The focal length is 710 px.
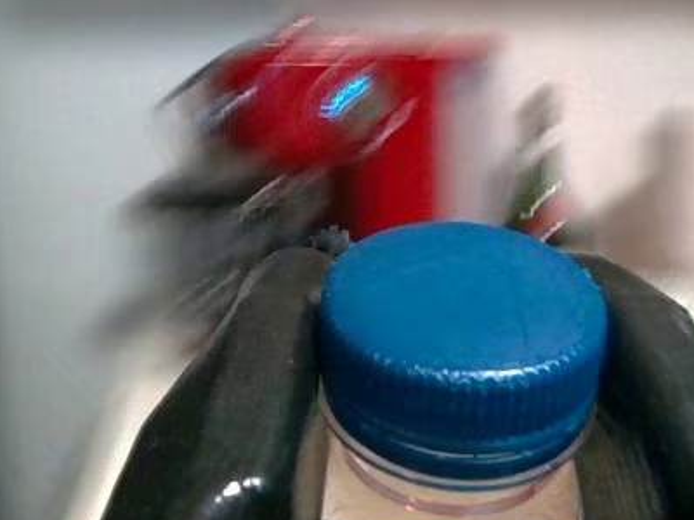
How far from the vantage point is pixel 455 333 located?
0.07 metres

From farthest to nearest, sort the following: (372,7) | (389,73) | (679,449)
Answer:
1. (372,7)
2. (389,73)
3. (679,449)

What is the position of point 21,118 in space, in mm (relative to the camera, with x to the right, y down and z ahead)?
(-368, -161, 809)

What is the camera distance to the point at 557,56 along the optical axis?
2.776 ft

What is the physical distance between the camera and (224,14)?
81.8 cm

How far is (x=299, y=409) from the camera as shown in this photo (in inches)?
2.59

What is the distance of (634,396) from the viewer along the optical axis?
6.7 centimetres

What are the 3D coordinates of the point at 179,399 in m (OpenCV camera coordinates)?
(-0.015, 0.013, 0.067)

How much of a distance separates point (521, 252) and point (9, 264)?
2.716ft

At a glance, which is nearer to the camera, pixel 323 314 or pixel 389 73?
pixel 323 314

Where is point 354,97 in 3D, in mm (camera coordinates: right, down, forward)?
(6, -132, 569)

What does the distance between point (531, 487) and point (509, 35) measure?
0.84 metres

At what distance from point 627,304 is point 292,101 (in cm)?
52.4

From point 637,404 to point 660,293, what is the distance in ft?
0.06

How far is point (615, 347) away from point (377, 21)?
81.1 centimetres

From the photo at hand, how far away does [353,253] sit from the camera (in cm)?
8.4

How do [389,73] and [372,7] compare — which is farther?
[372,7]

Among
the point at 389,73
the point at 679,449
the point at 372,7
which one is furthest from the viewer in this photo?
the point at 372,7

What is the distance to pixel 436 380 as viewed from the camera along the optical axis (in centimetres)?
6.4

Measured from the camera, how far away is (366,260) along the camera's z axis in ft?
0.27

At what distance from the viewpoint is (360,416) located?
0.07m

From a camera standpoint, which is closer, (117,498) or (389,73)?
(117,498)

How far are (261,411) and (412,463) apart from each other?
0.64 inches
